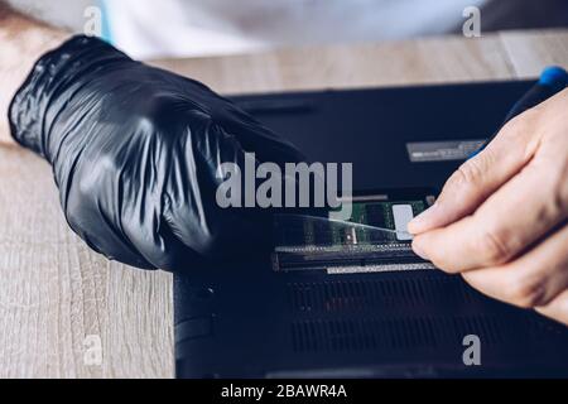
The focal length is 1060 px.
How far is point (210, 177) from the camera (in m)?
0.48
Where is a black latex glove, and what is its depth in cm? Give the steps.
Location: (140, 155)
Endpoints: (32, 75), (256, 239)
Apparent span = √((256 − 32)² + (239 − 75)²) = 278 px
Actual span ≈ 12.6 cm
Depth = focal length × actual span / apparent span = 1060 × 12.6 / 278 = 48.0 cm
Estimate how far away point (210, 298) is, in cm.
48.3
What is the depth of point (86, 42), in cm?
55.8
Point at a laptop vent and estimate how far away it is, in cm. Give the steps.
Location: (390, 332)
Endpoints: (292, 337), (504, 330)
Apparent span = √((504 − 292)² + (337 − 330)²) = 212 px
Actual span ≈ 9.4 cm
Depth = focal length × actual span / apparent span = 1060 × 9.4 / 212 = 47.0 cm
